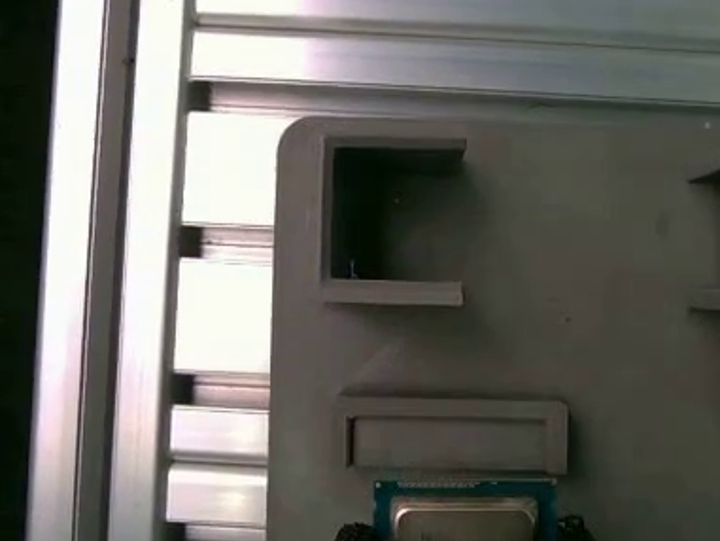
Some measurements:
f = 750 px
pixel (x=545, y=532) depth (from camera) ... 5.7 inches.
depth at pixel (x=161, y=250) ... 8.2 inches.
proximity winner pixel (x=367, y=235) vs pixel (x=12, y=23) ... Pixel (x=367, y=235).
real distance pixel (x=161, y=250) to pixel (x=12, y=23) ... 42.1 inches.
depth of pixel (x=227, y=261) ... 8.1 inches.
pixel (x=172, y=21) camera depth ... 8.2 inches.
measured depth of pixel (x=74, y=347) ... 8.2 inches.
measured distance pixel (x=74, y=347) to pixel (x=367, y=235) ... 3.4 inches.
